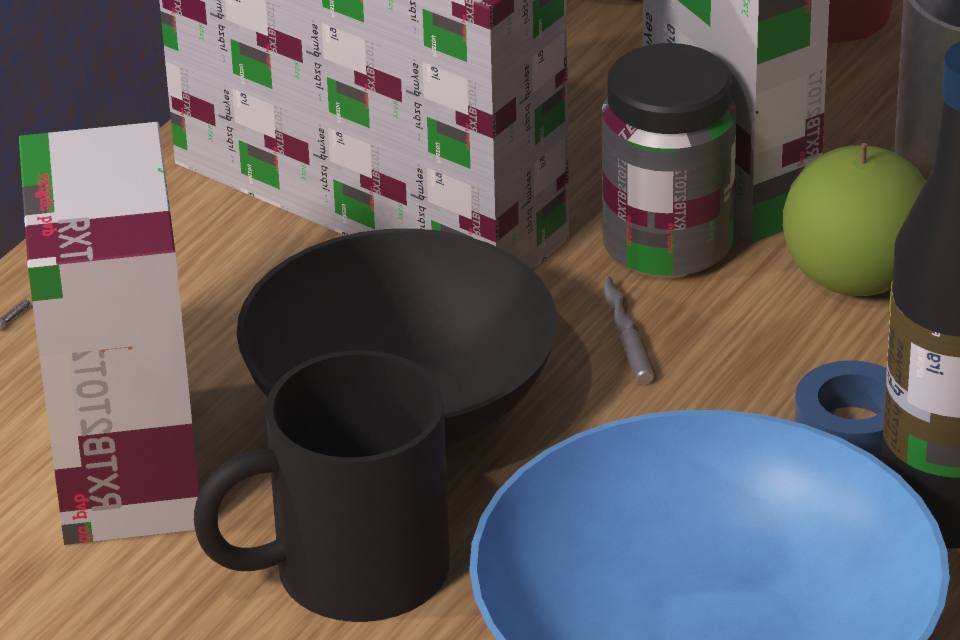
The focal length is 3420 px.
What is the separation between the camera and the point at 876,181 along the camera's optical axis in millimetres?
1574

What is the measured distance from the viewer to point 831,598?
143.6cm

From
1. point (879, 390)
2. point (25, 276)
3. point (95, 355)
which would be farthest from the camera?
point (25, 276)

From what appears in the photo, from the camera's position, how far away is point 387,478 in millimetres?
1397

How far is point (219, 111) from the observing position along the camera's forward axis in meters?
1.67

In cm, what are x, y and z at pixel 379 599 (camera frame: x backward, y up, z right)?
(-143.5, -11.7, -4.2)

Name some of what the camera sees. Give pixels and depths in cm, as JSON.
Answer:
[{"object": "jar", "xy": [668, 160], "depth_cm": 157.8}, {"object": "box", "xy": [109, 331], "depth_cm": 141.8}]

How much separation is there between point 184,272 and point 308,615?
253 mm

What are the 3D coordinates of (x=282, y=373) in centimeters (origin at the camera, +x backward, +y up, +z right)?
(-154.9, -2.4, -8.9)

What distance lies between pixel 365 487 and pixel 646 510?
0.460 ft

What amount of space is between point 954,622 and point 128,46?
0.91 metres

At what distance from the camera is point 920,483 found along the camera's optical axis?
1453 mm

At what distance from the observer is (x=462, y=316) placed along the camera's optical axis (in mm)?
1582

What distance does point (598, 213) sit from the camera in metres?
1.67

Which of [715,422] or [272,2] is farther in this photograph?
[272,2]

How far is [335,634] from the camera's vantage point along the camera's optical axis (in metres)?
1.44

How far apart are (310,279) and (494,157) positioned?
4.02 inches
